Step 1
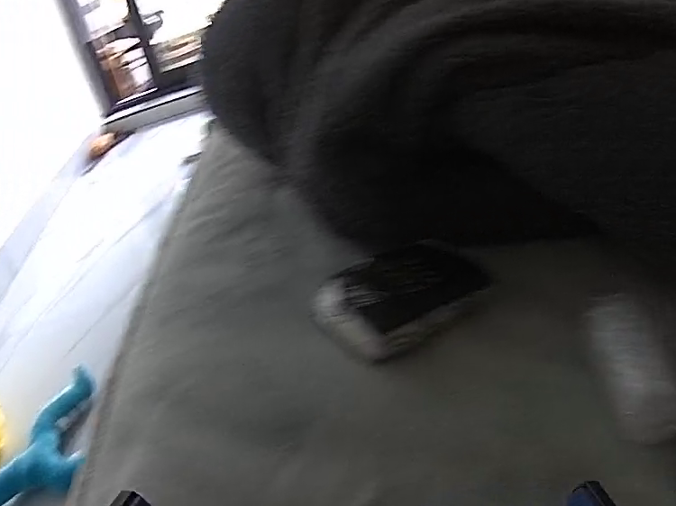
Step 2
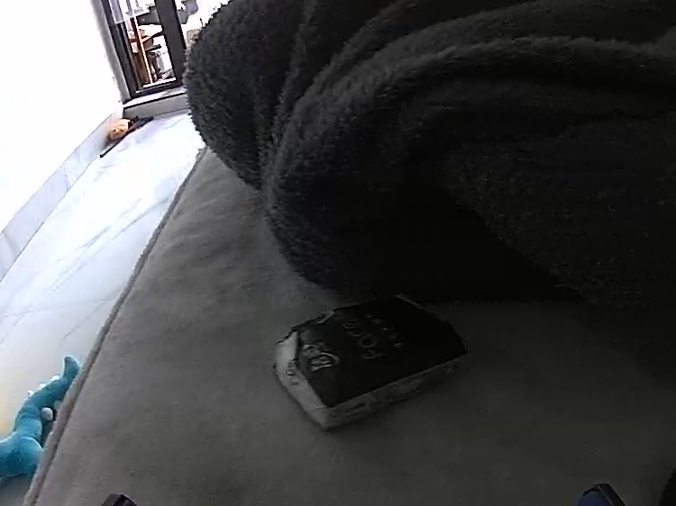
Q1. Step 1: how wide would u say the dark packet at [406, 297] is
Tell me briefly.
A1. About 75 millimeters across.

